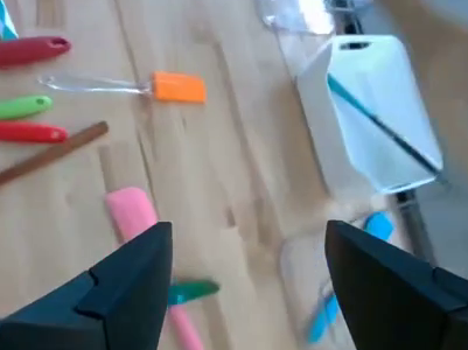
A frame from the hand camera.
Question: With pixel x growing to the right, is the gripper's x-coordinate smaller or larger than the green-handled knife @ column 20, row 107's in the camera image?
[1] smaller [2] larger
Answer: [2]

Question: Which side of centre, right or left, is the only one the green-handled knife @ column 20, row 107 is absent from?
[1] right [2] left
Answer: [1]

